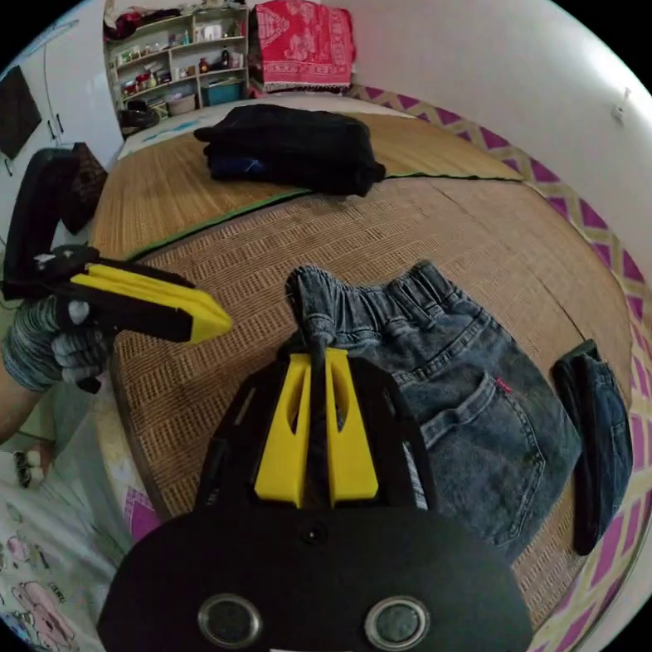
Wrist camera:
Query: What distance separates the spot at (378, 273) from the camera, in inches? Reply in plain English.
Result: The estimated depth of the spot at (378, 273) from the camera is 13.7 inches.
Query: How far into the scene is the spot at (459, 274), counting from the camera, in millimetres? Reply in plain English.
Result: The camera sees the spot at (459, 274) at a depth of 382 millimetres.
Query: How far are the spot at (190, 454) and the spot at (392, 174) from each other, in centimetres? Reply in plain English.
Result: The segment joining the spot at (190, 454) and the spot at (392, 174) has a length of 74.1 centimetres.
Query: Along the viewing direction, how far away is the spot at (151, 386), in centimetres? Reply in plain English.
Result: From the lens, the spot at (151, 386) is about 22.2 centimetres away.
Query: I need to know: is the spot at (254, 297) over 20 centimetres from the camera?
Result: yep
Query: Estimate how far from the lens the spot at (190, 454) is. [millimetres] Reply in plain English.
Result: The spot at (190, 454) appears at a camera distance of 192 millimetres.
